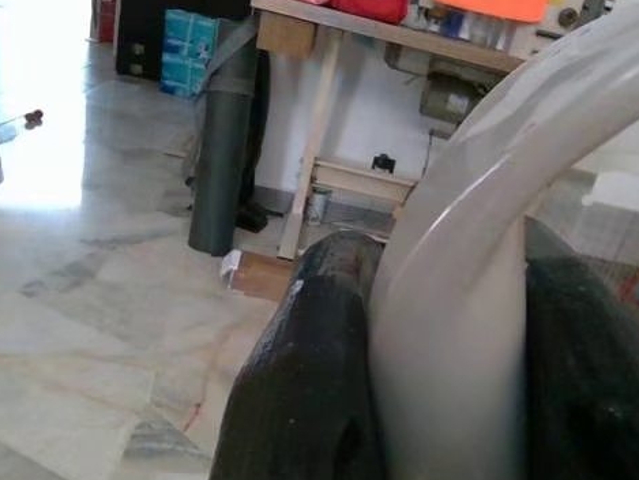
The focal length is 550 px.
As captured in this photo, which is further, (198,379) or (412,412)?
(198,379)

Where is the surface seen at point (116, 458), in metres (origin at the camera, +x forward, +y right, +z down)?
(0.897, -0.323, 0.348)

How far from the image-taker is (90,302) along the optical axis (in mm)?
1244

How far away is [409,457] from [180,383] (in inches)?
42.18

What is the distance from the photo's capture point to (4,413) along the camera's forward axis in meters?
0.930

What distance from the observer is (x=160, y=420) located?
0.980 meters

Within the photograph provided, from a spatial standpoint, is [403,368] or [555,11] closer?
[403,368]

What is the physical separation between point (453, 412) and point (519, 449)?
0.010 meters

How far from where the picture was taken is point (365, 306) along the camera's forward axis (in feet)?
0.231

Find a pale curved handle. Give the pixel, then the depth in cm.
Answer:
(492, 276), 5.9 cm

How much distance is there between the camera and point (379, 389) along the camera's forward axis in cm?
6.6

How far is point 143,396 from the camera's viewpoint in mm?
1023

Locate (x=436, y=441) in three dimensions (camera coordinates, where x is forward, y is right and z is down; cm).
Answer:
(6.5, 1.4, 2.4)

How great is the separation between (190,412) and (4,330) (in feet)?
1.363

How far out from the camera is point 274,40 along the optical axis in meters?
1.287

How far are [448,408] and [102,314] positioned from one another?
1.256m

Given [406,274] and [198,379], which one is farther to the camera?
[198,379]

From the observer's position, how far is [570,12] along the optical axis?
128.5 centimetres
